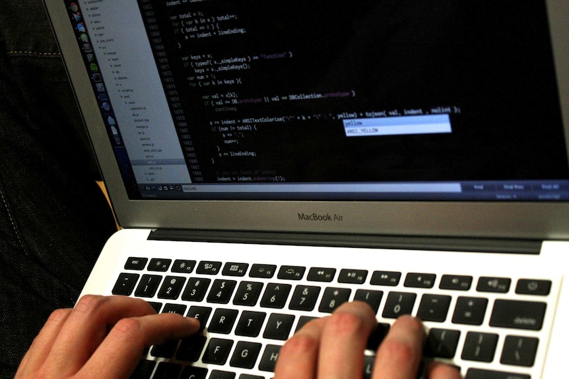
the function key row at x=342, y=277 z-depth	50.8 centimeters
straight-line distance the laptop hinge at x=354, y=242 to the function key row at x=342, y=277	3.1 centimeters
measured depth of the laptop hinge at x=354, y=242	53.0 centimeters
